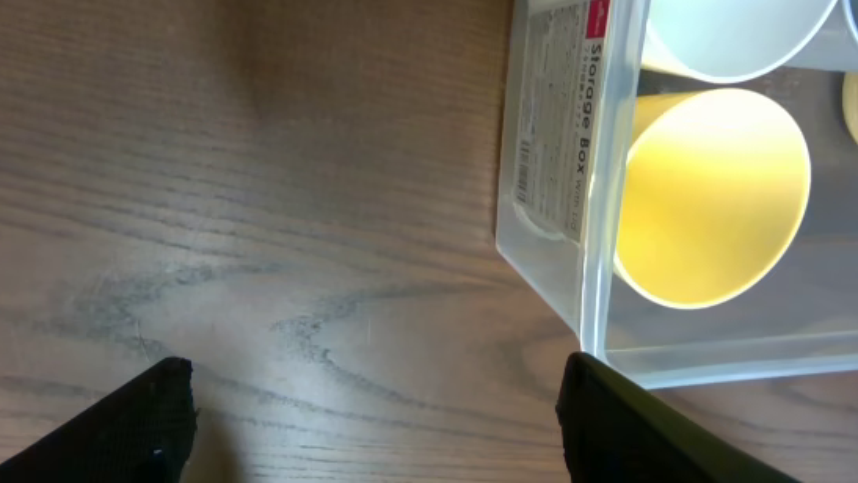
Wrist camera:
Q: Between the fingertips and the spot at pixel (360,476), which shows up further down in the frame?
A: the spot at pixel (360,476)
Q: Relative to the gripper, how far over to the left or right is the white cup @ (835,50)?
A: 24.7 cm right
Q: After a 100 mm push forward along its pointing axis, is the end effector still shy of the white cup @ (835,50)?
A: yes
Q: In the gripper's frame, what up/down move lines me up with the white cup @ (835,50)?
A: 2.6 cm up
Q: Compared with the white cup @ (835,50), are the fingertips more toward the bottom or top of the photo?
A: bottom
